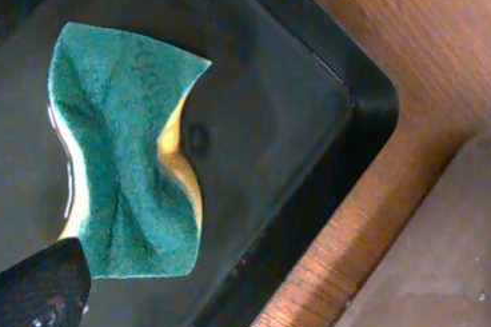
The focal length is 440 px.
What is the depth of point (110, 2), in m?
0.225
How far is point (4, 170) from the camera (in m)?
0.209
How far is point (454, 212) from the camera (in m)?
0.321
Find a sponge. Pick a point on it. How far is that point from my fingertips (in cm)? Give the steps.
Where the fingertips would meet: pixel (300, 260), depth ~ 9.5 cm
Sponge: pixel (123, 78), depth ~ 19.8 cm
Forward = object depth - fingertip depth = 19.8 - 9.5 = 10.3 cm
Right of the fingertips ~ -8.2 cm
Down from the fingertips ~ -4.7 cm
Straight-line distance = sqrt(forward**2 + right**2 + down**2) = sqrt(10.3**2 + (-8.2)**2 + (-4.7)**2) = 14.0 cm
